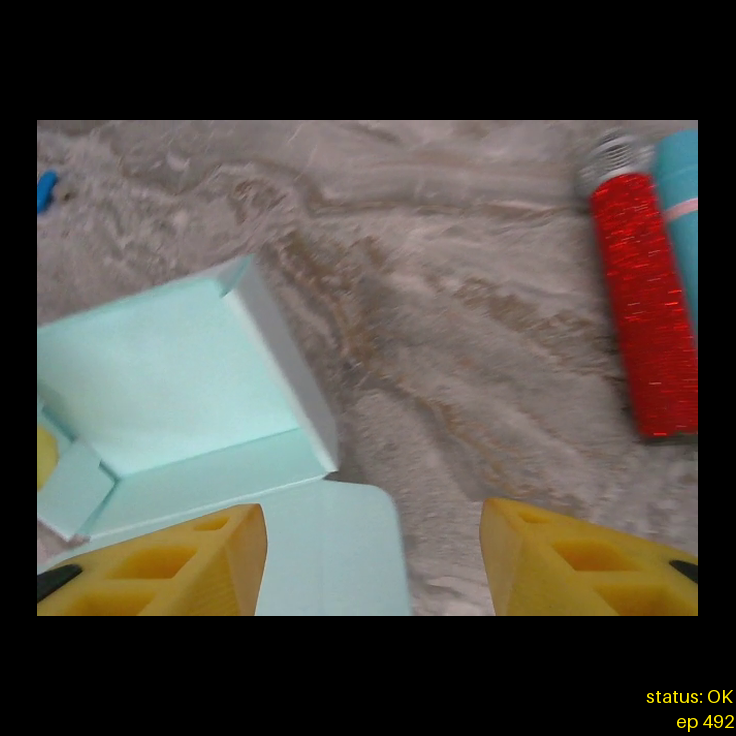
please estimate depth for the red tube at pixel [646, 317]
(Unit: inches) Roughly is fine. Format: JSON {"estimate_in": 10}
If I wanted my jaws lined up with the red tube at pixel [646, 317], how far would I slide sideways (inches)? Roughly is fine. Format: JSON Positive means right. {"right_in": 7}
